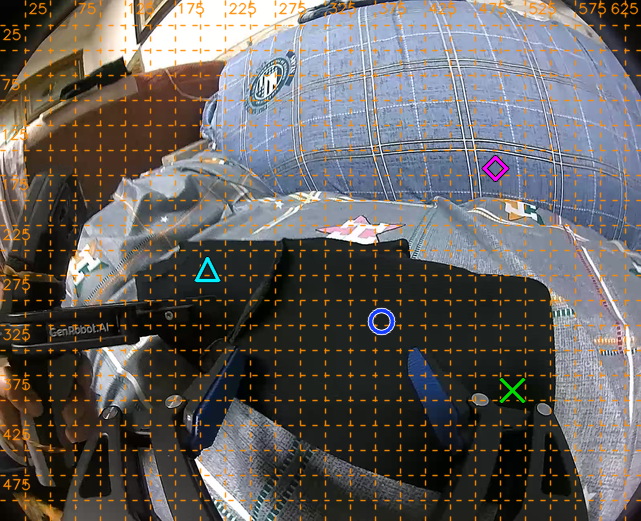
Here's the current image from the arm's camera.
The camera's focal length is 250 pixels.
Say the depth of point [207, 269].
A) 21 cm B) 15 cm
A)
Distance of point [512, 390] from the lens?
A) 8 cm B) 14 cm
A)
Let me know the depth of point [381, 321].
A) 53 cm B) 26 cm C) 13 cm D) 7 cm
C)
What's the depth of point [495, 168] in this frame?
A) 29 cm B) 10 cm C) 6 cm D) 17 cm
A)
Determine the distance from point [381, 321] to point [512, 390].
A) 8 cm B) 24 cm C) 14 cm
A)
